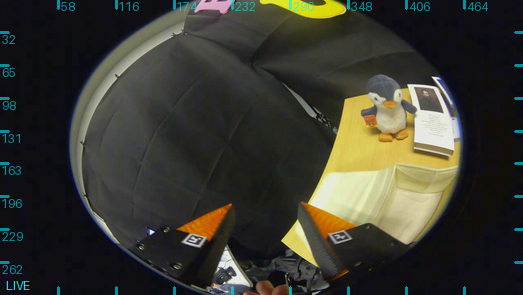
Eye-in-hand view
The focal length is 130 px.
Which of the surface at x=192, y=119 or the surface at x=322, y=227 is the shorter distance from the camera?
The surface at x=322, y=227.

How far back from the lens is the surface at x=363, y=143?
Estimated at 15.7 inches.

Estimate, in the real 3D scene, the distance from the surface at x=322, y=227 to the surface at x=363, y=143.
About 18.0 inches apart.

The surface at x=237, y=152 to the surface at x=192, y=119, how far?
~12.4 inches

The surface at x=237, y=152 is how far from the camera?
Its depth is about 27.9 inches.

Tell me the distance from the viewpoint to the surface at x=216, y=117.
That's 25.4 inches.

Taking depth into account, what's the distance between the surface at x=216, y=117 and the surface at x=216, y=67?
Approximately 14.8 inches.

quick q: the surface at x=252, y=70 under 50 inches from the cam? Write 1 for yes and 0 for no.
1

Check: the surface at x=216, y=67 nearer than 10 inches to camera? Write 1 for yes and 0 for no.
0

